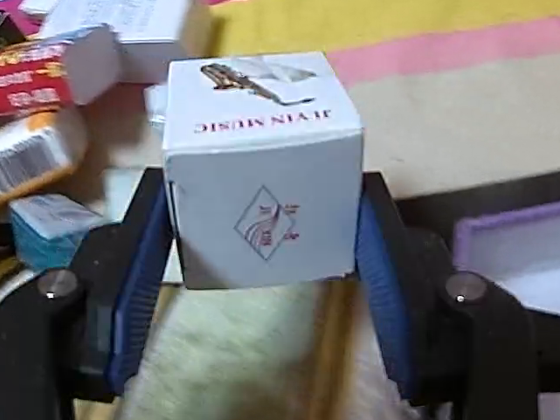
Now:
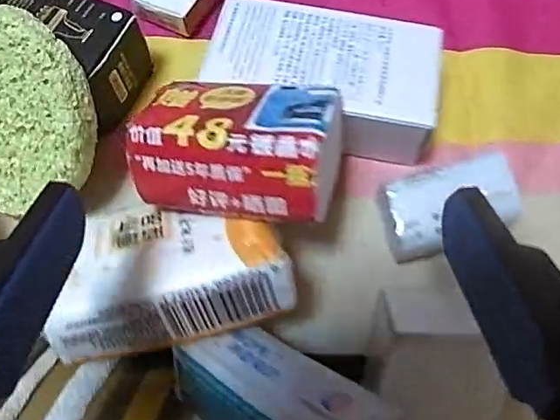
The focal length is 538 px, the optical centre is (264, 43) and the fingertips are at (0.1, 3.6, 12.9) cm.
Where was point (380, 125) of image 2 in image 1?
[141, 45]
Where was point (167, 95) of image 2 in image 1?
[8, 48]
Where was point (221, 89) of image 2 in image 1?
[41, 39]
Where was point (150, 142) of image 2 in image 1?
out of view
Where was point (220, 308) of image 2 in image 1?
[22, 166]
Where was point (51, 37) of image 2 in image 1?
out of view
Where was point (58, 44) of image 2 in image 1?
out of view
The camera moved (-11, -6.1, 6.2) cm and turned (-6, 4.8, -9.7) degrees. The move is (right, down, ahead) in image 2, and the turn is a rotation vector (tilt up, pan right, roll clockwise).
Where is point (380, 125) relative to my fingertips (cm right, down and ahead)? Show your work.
Same point in image 1: (141, 45)
Lens distortion: small
Corrected for the turn = (141, 45) rotated by (6, -4.8, 9.7) degrees = (98, -37)
Disparity in x = 98 - 380 = -282 px
Pixels from centre = 98 - 264 = -166 px
Depth = (focal length × move right - pixels from centre × move ahead) / disparity = (538 × (-11) - (-166) × 6.2) / (-282) = (-5918 - (-1029.2)) / (-282) = -4888.8 / (-282) = 17.3 cm
Right of the camera = (x - centre x) × depth / focal length = (380 - 264) × 17.3 / 538 = 3.7 cm
Down from the camera = (y - centre y) × depth / focal length = (125 - 43) × 17.3 / 538 = 2.6 cm
Offset = (right, down, depth) - fingertips = (3.7, 2.6, 17.3) - (0.1, 3.6, 12.9) = (3.6, -1.0, 4.4) cm
If I closed now, would that point be between the fingertips? no
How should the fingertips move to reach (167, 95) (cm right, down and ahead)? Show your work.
Same point in image 1: (8, 48)
Lens distortion: too large to triangulate
Depth by eye ≈ 16.6 cm
Right of the camera = (x - centre x) × depth / focal length = (167 - 264) × 16.6 / 538 = -3.0 cm
Down from the camera = (y - centre y) × depth / focal length = (95 - 43) × 16.6 / 538 = 1.6 cm
Offset = (right, down, depth) - fingertips = (-3.0, 1.6, 16.6) - (0.1, 3.6, 12.9) = (-3.1, -2.0, 3.7) cm
If I closed now, would that point be between the fingertips? no
